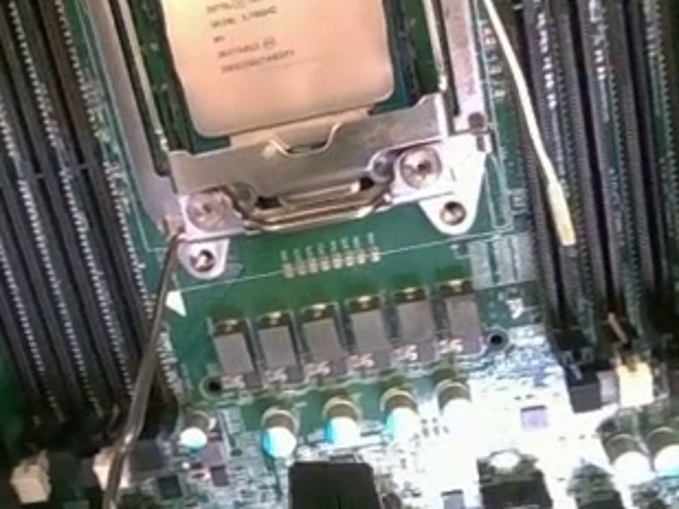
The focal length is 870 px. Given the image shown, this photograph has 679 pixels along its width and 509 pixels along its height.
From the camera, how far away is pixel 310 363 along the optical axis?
201mm

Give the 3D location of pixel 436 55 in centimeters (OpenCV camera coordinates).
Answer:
(1.9, -3.9, 17.1)

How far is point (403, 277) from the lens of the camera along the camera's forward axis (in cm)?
19.5

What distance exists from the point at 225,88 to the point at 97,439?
8.5 centimetres

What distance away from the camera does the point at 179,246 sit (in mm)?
192

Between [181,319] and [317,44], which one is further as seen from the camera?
[181,319]

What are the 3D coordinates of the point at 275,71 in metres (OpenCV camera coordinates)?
(-0.013, -0.037, 0.172)

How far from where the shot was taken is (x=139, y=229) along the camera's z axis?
0.634ft

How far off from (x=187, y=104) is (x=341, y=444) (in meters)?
0.086

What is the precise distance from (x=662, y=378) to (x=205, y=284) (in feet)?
0.327

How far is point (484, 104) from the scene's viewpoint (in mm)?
180

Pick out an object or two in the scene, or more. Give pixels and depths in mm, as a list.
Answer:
- cpu (271, 14): 168 mm

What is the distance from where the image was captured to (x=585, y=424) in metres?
0.207

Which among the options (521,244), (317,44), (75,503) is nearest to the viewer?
(317,44)

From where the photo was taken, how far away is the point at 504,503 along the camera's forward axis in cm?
20.9

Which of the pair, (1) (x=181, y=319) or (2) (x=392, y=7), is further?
(1) (x=181, y=319)

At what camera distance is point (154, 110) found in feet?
0.577

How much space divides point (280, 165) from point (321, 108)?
1.5 centimetres
